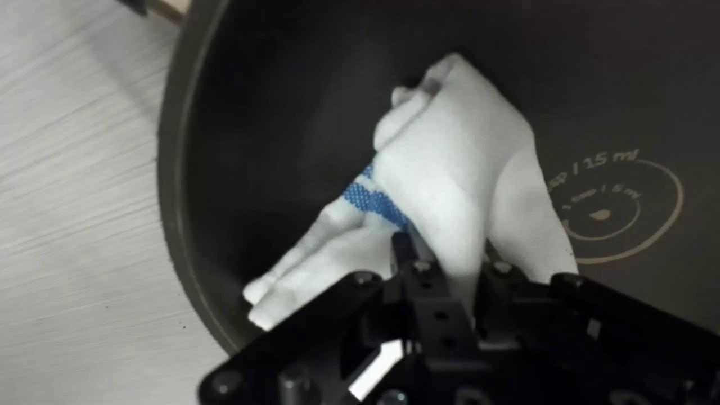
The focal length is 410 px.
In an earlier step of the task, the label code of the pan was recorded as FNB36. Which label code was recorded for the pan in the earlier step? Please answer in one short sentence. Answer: The label code recorded for the pan was FNB36.
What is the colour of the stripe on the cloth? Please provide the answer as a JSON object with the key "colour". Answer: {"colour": "blue"}
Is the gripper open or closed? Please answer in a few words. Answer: Closed on the cloth.
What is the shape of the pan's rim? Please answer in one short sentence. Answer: The rim of the pan is curved, as in a circle.
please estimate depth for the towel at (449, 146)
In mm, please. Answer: ~142 mm
